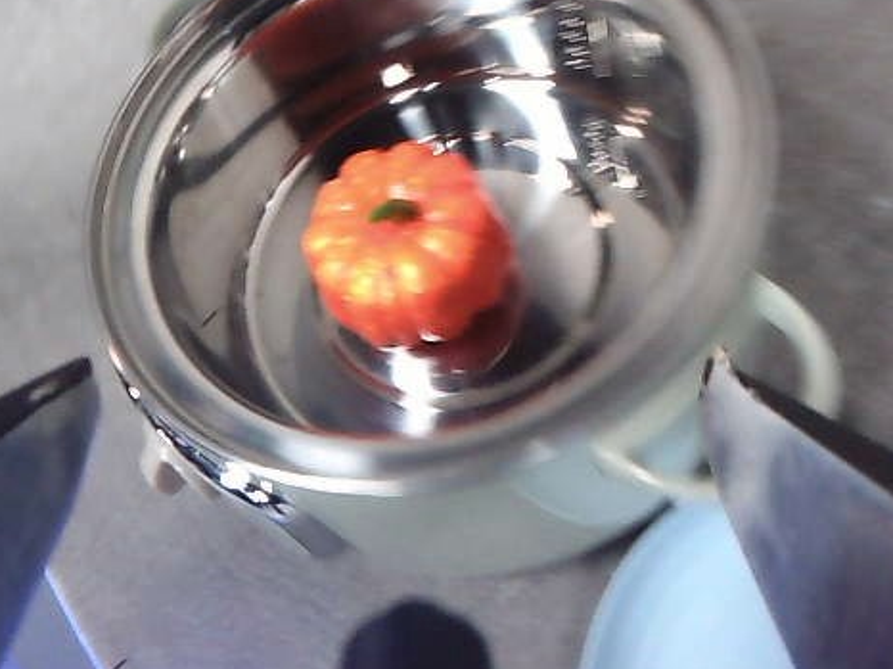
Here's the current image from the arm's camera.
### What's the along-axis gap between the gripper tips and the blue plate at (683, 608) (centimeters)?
13 cm

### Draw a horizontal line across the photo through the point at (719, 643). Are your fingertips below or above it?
above

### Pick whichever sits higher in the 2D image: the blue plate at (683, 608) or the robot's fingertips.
the robot's fingertips

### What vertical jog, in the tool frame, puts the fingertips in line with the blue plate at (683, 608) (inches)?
down 7 in

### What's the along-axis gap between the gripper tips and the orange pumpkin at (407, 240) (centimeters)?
17 cm

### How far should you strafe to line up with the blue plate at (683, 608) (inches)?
right 4 in

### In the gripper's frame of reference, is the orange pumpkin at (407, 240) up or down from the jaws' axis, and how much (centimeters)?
down 5 cm

